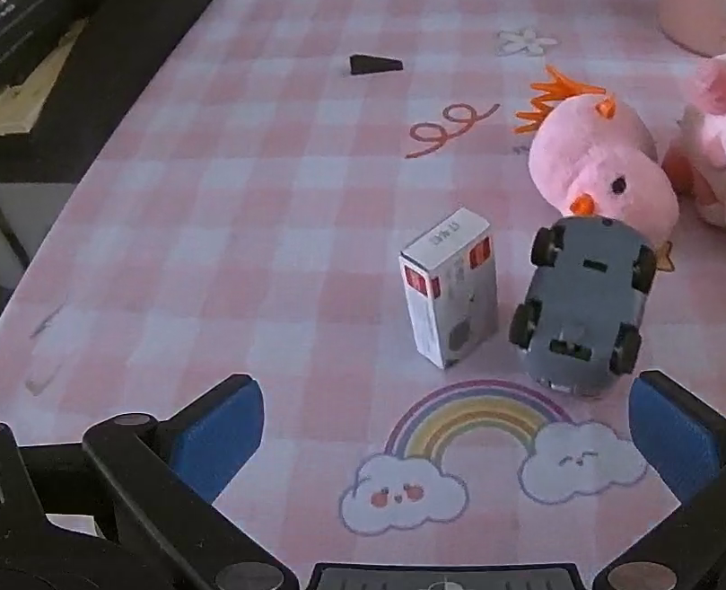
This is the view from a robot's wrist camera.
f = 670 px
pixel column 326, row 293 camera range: 28 centimetres.
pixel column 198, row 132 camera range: 37 centimetres.
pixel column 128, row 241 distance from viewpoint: 32 centimetres.
